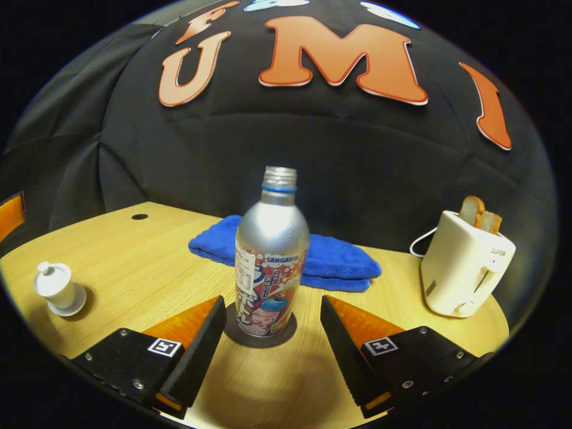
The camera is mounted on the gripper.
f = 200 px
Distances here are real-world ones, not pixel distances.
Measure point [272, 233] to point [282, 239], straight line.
8 mm
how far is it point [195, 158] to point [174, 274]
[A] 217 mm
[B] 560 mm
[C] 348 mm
C
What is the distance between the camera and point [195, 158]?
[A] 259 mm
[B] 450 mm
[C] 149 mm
B
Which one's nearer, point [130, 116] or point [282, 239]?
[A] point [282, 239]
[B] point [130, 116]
A
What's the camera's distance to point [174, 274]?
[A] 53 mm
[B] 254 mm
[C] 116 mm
B
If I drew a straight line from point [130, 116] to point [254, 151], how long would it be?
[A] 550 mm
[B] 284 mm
A
